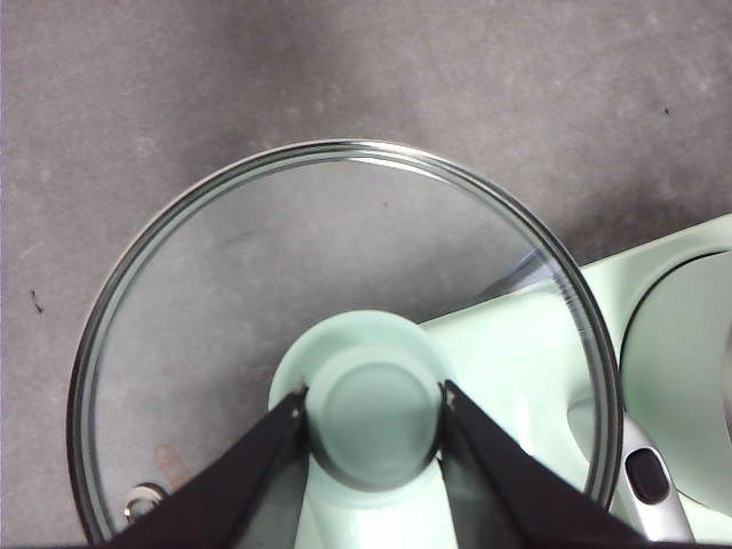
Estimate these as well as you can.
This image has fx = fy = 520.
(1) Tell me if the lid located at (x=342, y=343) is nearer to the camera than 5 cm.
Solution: no
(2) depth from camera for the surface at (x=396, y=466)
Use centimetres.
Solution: 10.5
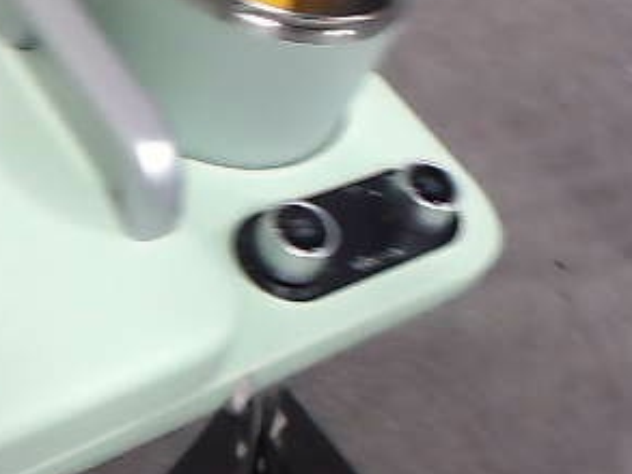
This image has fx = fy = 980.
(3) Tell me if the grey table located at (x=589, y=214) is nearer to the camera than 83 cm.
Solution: yes
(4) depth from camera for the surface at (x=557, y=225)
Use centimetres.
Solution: 61.5
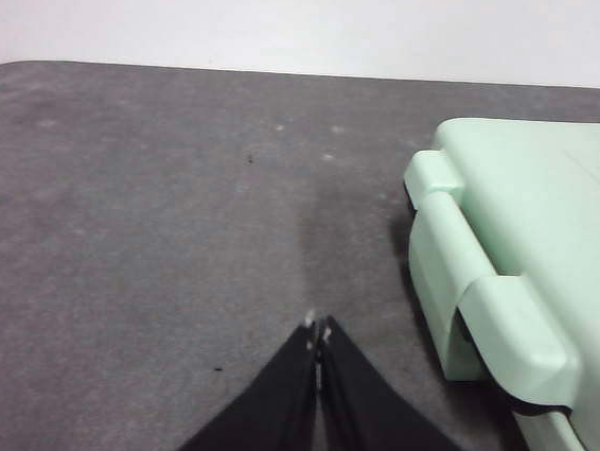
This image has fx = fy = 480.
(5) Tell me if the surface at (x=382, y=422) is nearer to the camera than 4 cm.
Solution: no
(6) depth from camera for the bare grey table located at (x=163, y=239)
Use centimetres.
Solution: 34.2
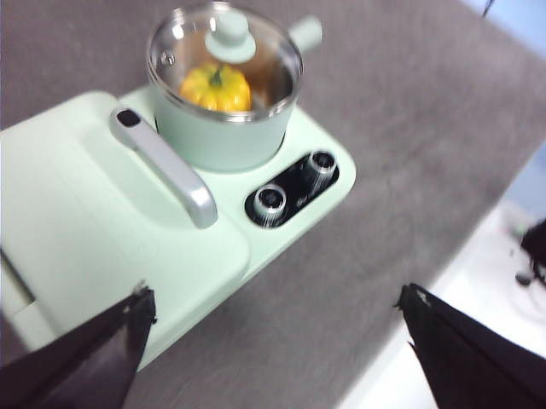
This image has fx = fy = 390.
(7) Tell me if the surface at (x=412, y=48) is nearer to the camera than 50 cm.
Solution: no
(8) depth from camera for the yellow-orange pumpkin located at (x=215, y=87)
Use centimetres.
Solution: 41.4
